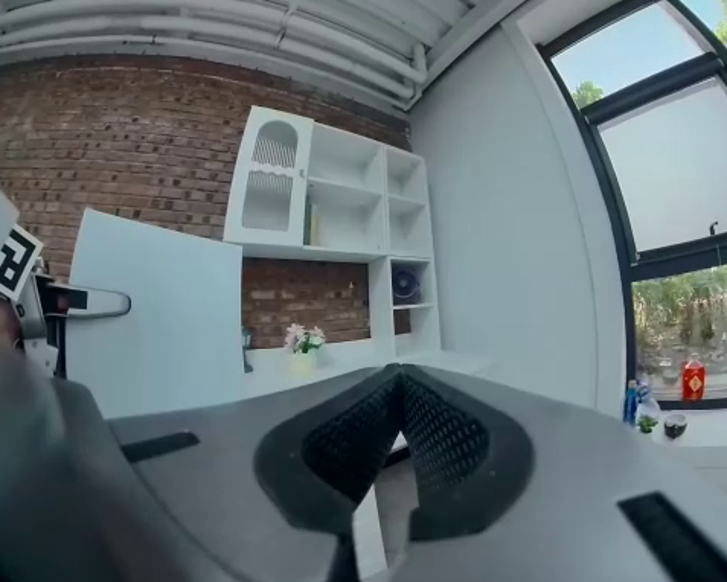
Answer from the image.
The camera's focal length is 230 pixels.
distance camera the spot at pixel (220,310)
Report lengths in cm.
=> 31.4 cm
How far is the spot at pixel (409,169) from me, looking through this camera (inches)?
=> 52.6 in
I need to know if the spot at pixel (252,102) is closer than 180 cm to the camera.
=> yes
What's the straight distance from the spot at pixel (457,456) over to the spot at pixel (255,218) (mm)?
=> 1028 mm
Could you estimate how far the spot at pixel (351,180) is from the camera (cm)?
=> 126.5 cm
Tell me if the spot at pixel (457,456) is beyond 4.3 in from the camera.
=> no
